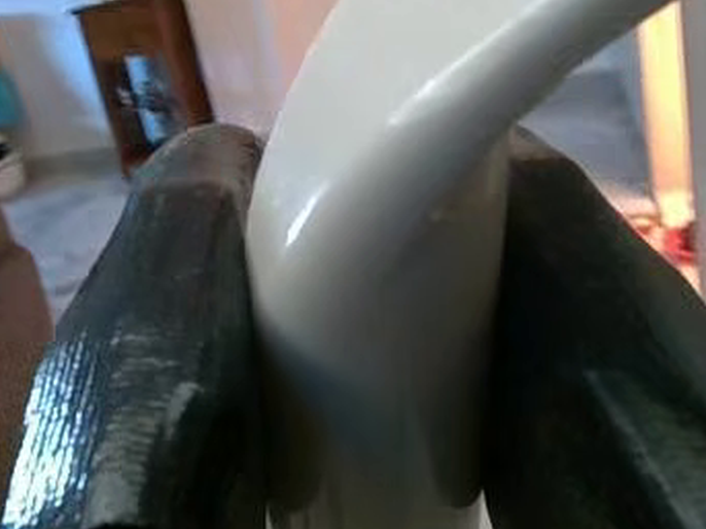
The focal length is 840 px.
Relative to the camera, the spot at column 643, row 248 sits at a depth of 3 in.
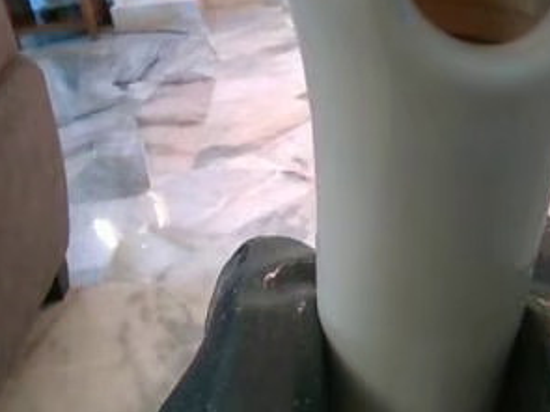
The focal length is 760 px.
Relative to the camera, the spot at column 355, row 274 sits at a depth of 3 in.
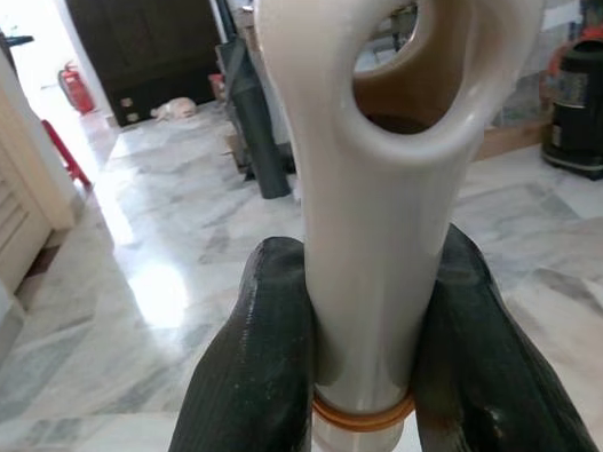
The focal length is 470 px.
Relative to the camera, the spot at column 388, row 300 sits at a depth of 3 in.
